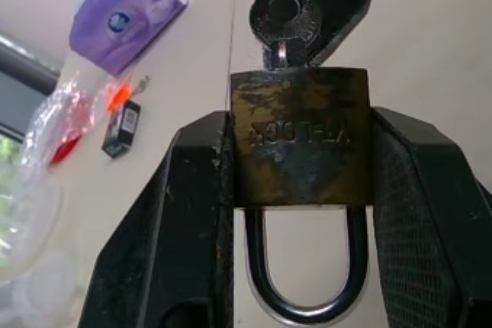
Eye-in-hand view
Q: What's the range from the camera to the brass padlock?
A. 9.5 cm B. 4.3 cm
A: A
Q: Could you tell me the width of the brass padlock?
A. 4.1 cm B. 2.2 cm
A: B
